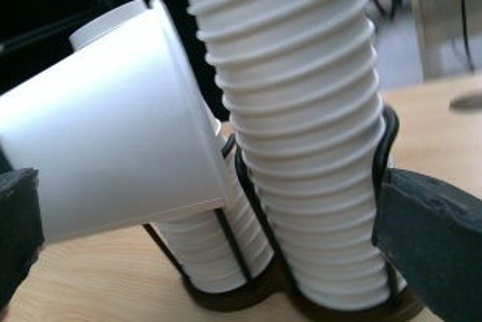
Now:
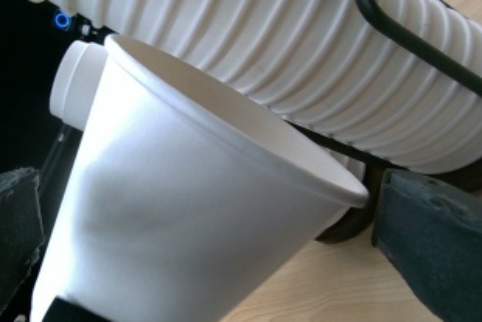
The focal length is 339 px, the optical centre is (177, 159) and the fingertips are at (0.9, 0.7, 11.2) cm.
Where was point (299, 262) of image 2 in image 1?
[162, 306]
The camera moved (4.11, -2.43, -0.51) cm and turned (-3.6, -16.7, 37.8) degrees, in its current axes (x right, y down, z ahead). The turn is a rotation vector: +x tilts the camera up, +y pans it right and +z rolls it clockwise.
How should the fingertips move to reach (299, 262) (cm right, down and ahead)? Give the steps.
Same point in image 1: (162, 306)
Lens distortion: small
With the camera's turn undone = (162, 306) rotated by (3.6, 16.7, -37.8) degrees = (347, 237)
Parallax in x = 347 - 299 = 48 px
Pixels from centre = 347 - 177 = 170 px
Depth = (focal length * move right - pixels from centre * move ahead) / parallax = (339 * 4.11 - 170 * (-0.51)) / 48 = (1393.29 - (-86.7)) / 48 = 1479.99 / 48 = 30.8 cm
Right of the camera = (x - centre x) * depth / focal length = (299 - 177) * 30.8 / 339 = 11.1 cm
Down from the camera = (y - centre y) * depth / focal length = (262 - 159) * 30.8 / 339 = 9.4 cm
From the fingertips = (right, down, depth) - fingertips = (11.1, 9.4, 30.8) - (0.9, 0.7, 11.2) = (10.2, 8.7, 19.6) cm
Would the fingertips close on that exact spot? no
